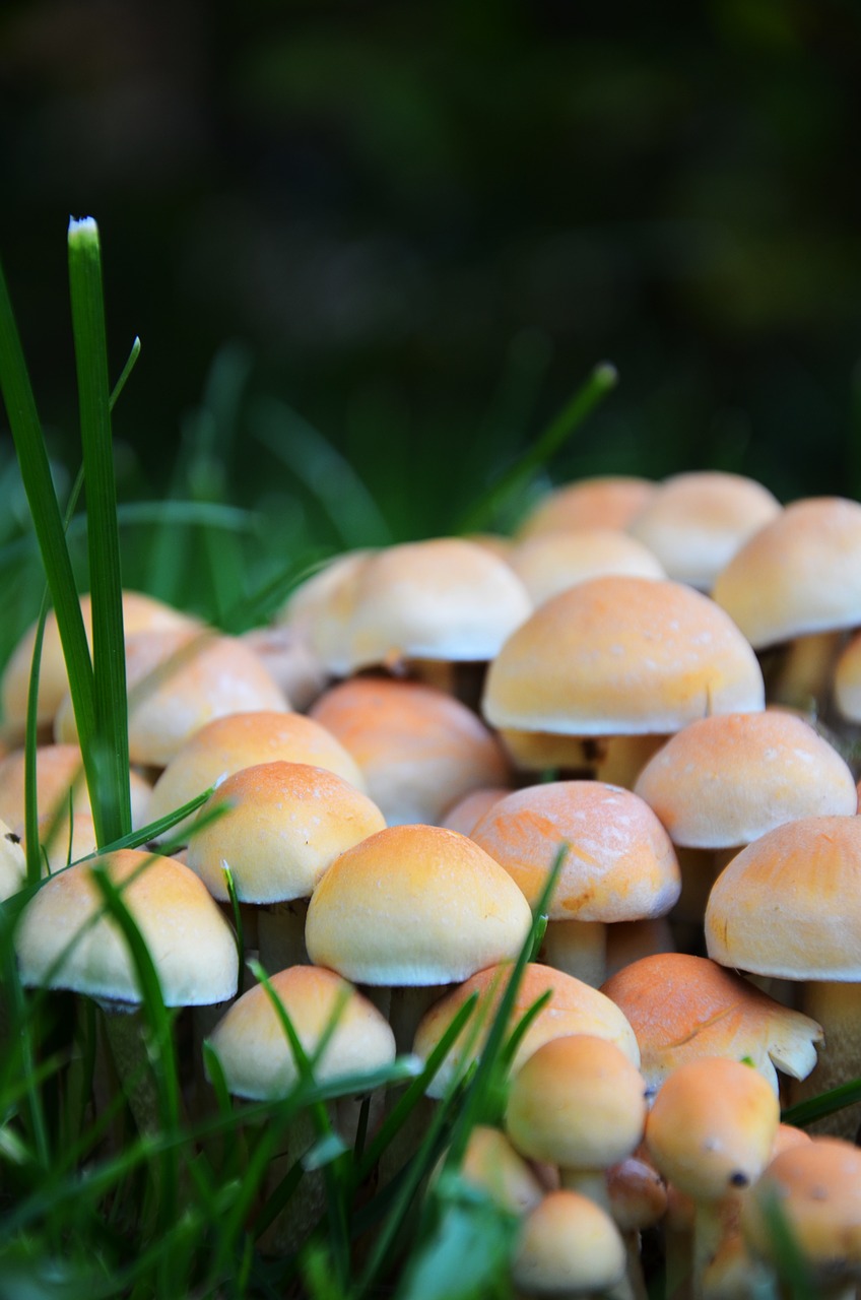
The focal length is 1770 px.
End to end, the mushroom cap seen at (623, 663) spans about 0.038m.
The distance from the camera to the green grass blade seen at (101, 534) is 0.214m.
